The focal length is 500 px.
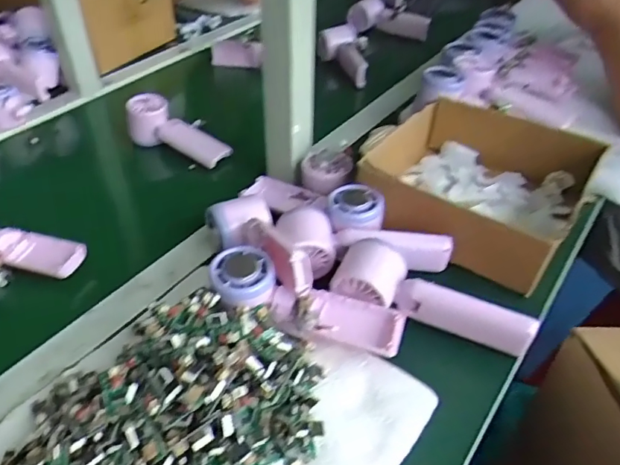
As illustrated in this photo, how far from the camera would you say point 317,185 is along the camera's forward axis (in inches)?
21.98

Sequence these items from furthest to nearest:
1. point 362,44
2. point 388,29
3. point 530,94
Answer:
point 388,29, point 362,44, point 530,94

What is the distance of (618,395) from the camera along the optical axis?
40.8 cm

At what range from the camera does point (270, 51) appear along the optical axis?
51.4cm

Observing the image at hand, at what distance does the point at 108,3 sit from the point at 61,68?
0.138 metres

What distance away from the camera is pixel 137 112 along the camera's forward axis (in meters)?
0.655

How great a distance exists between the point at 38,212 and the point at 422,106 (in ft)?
2.007

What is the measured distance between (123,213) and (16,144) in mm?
227

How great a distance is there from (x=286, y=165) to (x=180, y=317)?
26.2cm

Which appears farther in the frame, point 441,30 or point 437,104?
point 441,30

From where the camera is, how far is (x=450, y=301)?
429mm

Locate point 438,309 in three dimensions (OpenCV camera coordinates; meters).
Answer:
(0.108, 0.066, 0.435)

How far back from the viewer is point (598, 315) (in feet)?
3.002

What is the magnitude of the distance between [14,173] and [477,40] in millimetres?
728

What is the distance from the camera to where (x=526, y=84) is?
690mm

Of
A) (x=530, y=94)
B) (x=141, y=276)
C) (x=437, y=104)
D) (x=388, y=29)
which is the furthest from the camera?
(x=388, y=29)

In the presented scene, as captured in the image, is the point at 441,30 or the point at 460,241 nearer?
the point at 460,241

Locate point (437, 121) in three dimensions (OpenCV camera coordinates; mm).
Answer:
(159, -140, 646)

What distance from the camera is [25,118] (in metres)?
0.710

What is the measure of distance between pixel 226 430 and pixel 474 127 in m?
0.473

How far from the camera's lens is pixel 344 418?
37.5cm

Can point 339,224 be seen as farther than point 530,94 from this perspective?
No

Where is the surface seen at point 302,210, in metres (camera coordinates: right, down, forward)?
(-0.008, -0.022, 0.501)
